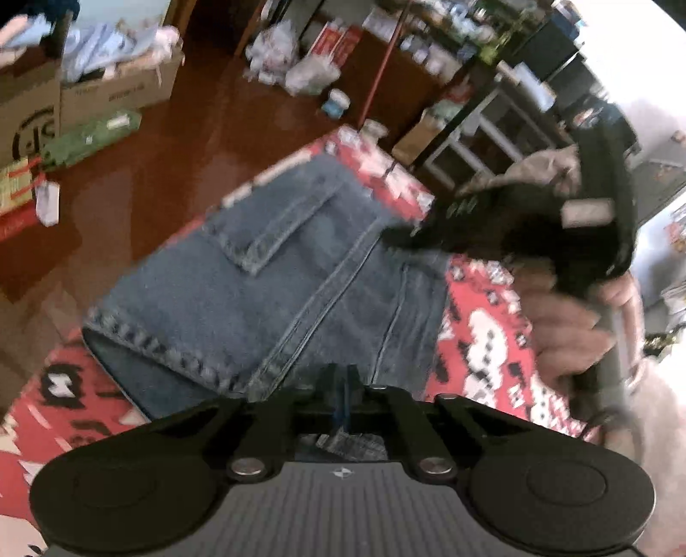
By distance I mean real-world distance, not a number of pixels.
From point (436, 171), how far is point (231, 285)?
1.825m

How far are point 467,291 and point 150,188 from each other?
0.873m

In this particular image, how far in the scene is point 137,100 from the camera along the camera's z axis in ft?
2.557

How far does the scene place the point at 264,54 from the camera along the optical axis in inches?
51.65

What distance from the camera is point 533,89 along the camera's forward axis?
95.4 cm

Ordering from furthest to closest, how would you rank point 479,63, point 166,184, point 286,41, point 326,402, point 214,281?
point 286,41 > point 479,63 > point 166,184 > point 214,281 > point 326,402

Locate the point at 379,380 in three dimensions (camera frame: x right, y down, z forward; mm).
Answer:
(21, 47, 179)

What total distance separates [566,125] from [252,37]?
70.97 inches

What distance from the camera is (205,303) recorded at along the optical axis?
0.487 feet

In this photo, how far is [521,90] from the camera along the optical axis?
987mm

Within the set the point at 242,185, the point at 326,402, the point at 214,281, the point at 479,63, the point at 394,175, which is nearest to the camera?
the point at 326,402

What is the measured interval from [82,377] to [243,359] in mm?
91

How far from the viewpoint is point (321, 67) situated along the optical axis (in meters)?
1.302

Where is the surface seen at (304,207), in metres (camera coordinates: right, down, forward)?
(-0.026, -0.063, 0.211)

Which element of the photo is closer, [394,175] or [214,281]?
[214,281]

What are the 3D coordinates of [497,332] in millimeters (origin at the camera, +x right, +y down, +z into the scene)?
(180, 39, 341)

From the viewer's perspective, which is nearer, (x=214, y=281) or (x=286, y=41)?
(x=214, y=281)

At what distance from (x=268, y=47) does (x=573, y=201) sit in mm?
1827

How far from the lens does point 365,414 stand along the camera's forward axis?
9.6cm

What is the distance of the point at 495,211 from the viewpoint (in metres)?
0.150

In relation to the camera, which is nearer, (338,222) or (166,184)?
(338,222)

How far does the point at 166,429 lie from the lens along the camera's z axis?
0.068 m

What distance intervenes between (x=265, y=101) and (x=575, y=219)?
150.5cm
